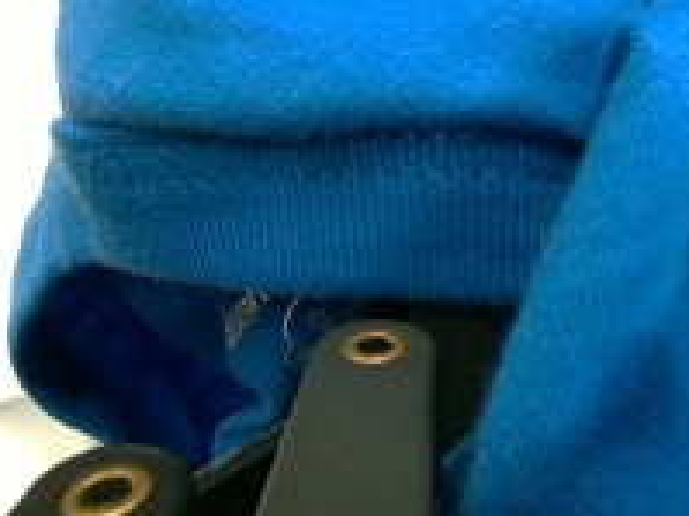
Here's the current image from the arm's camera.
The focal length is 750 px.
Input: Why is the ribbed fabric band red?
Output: The ribbed band is actually blue, not red.
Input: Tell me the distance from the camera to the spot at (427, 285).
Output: Estimated at 3.6 inches.
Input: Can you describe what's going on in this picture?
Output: A close-up shows bright blue fabric with a ribbed, stitched band running across it, and a loose fold hanging on the right. Two dark gripper fingers with brass-coloured rings reach in from the bottom, near an opening under the band. The background at the left is pale and bright.
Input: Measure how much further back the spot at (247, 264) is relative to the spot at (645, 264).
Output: The spot at (247, 264) is 1.2 inches farther back.
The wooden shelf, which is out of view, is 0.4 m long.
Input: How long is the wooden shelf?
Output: 0.4 m
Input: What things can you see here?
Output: Blue fabric with a ribbed band, pale printed markings, dark gripper fingers with brass-coloured rings
